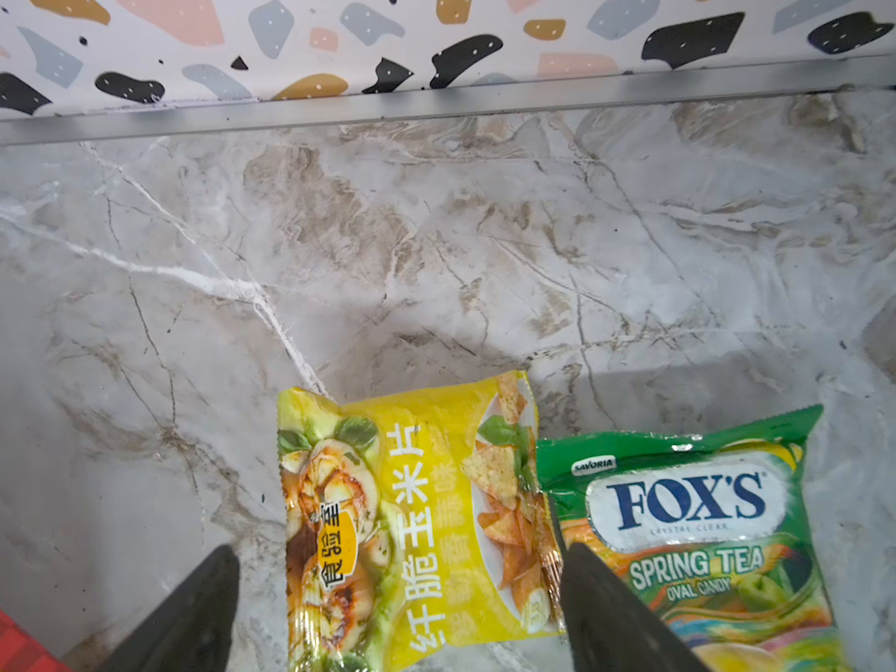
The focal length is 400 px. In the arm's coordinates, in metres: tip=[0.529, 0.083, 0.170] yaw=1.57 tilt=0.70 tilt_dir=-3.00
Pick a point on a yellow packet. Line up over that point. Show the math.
Yellow packet: pixel (424, 562)
Going straight down, the gripper lands at: (420, 501)
Offset right in the image ≈ 0.002 m
Offset up in the image ≈ -0.024 m
Image right, in the arm's axes = (cos(yaw), sin(yaw)) = (cos(1.57), sin(1.57)) = (0.001, 1.000)
Image up, in the arm's axes = (-sin(yaw), cos(yaw)) = (-1.000, 0.001)
Move = offset right * image right + offset up * image up = 0.002 * (0.001, 1.000) + (-0.024) * (-1.000, 0.001) = (0.024, 0.002) m
New position = tip + move = (0.529, 0.083) + (0.024, 0.002) = (0.553, 0.085) m
Length of the move = sqrt(0.024^2 + 0.002^2) = 0.024 m
Already lined up (within 0.02 m)? 0.024 >= 0.02, so no
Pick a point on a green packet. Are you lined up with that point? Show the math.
Green packet: pixel (684, 509)
Going straight down, the gripper lands at: (420, 501)
Offset right in the image ≈ 0.128 m
Offset up in the image ≈ -0.007 m
Image right, in the arm's axes = (cos(yaw), sin(yaw)) = (cos(1.57), sin(1.57)) = (0.001, 1.000)
Image up, in the arm's axes = (-sin(yaw), cos(yaw)) = (-1.000, 0.001)
Move = offset right * image right + offset up * image up = 0.128 * (0.001, 1.000) + (-0.007) * (-1.000, 0.001) = (0.007, 0.128) m
New position = tip + move = (0.529, 0.083) + (0.007, 0.128) = (0.536, 0.211) m
Length of the move = sqrt(0.007^2 + 0.128^2) = 0.128 m
Lined up (within 0.02 m)? 0.128 >= 0.02, so no
